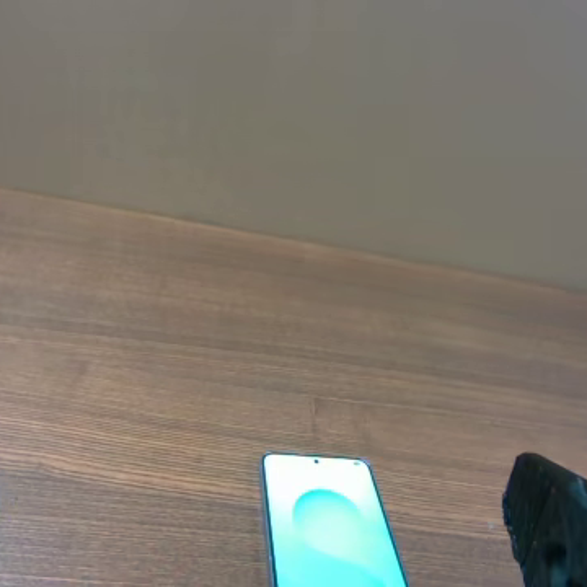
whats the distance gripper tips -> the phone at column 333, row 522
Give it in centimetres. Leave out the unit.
22.5
